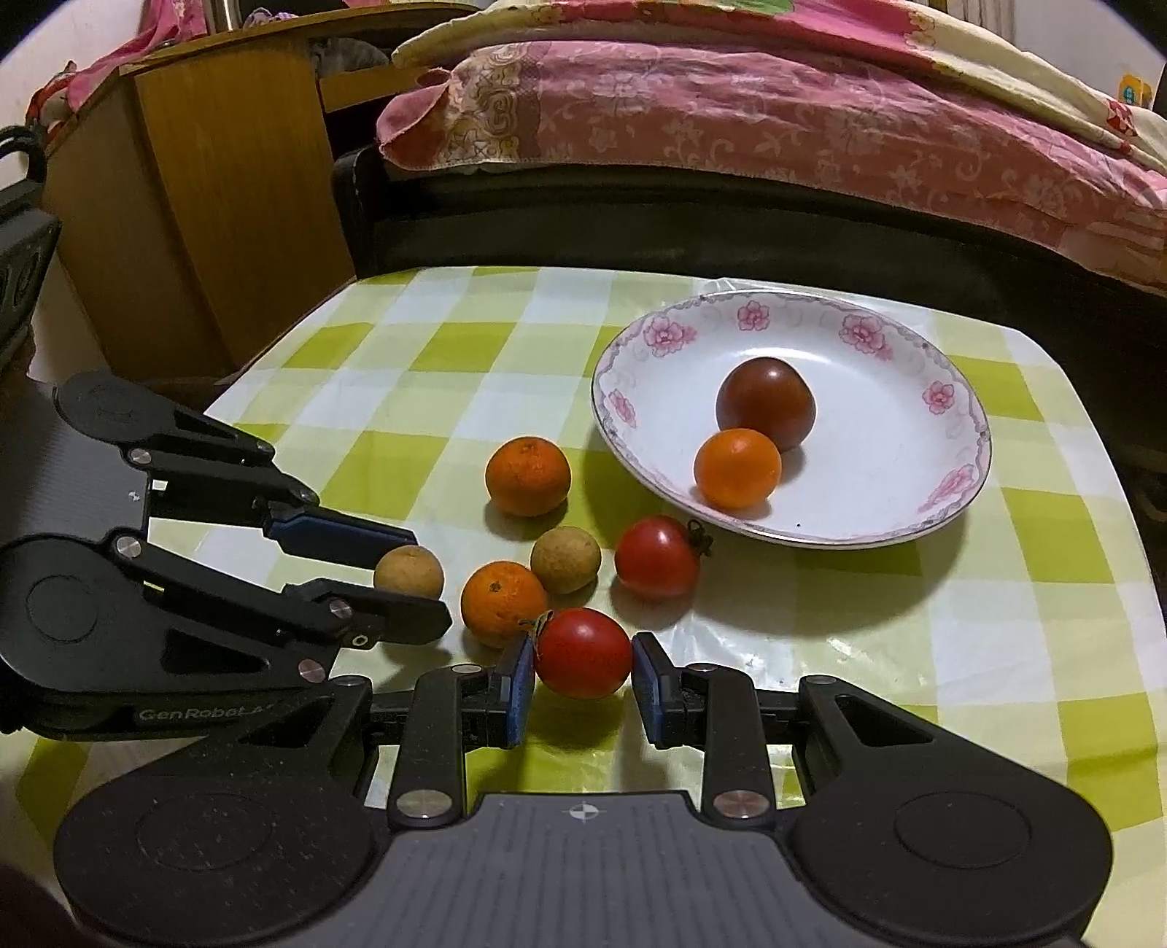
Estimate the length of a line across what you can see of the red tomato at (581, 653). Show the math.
Physical span ≈ 2.5 cm
Edge pixels: (577, 607), (586, 699)
Span in pixels = √((586 − 577)² + (699 − 607)²) = 92 px
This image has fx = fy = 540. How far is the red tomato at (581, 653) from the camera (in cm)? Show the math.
Depth = focal length × physical span / span in pixels = 540 × 2.5 / 92 = 14.7 cm
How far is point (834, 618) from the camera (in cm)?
17.8
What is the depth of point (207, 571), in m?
0.11
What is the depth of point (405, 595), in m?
0.16
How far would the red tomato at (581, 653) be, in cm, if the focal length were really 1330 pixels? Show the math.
Depth = focal length × physical span / span in pixels = 1330 × 2.5 / 92 = 36.1 cm
